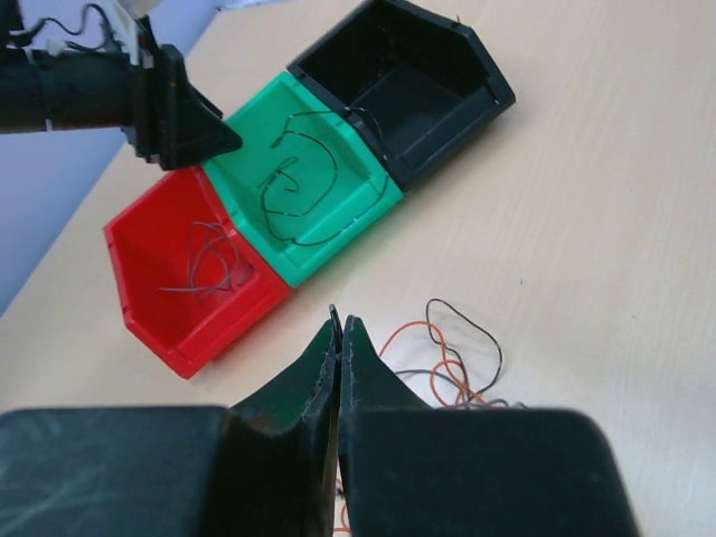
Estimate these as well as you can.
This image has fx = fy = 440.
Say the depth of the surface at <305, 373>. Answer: ~0.096 metres
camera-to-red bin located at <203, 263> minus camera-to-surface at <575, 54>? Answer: ~0.076 metres
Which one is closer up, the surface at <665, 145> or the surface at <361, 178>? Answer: The surface at <665, 145>
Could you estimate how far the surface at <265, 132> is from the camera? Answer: ~0.439 metres
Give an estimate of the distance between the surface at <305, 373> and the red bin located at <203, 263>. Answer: ~0.394 metres
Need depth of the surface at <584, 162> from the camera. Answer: ~0.332 metres
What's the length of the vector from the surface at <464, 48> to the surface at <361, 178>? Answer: ~0.137 metres
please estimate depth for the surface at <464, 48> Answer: ~0.350 metres
